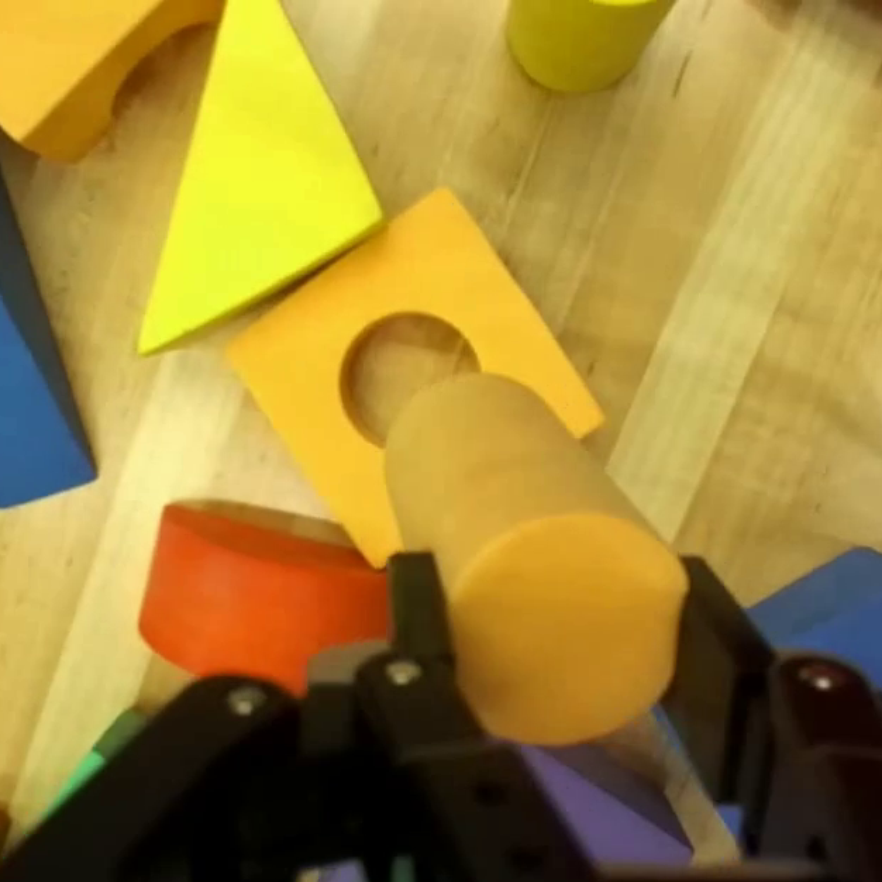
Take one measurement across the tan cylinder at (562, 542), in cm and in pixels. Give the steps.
True span ~ 3.0 cm
Endpoints: (447, 588), (638, 513)
Apparent span = sqrt((638 - 447)**2 + (588 - 513)**2) = 205 px
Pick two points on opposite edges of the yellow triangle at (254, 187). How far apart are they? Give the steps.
True span ~ 5.0 cm
Endpoints: (185, 170), (379, 220)
Apparent span = sqrt((379 - 185)**2 + (220 - 170)**2) = 200 px
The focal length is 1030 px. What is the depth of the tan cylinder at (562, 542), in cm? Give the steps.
Depth = focal length * true span / apparent span = 1030 * 3.0 / 205 = 15.1 cm
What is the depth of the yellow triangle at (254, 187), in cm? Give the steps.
Depth = focal length * true span / apparent span = 1030 * 5.0 / 200 = 25.8 cm
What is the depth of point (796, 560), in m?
0.298
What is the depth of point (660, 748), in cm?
31.0
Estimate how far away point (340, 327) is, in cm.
27.7
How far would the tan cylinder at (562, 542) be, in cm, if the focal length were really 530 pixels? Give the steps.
Depth = focal length * true span / apparent span = 530 * 3.0 / 205 = 7.8 cm
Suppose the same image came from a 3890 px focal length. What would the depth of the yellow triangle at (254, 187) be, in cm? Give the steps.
Depth = focal length * true span / apparent span = 3890 * 5.0 / 200 = 97.2 cm
